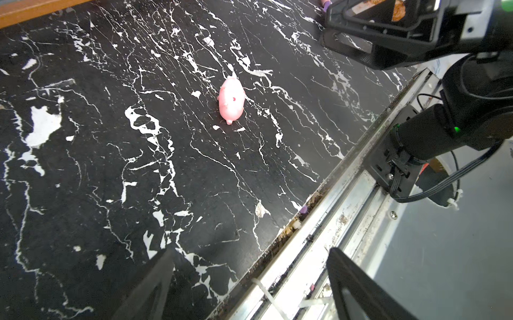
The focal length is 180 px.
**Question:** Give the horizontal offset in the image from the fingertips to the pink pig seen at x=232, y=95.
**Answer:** Left: 0.8 in.

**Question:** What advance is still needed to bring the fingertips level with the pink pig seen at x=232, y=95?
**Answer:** Approximately 6.0 in.

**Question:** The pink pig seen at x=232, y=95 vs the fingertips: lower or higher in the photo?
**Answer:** Higher.

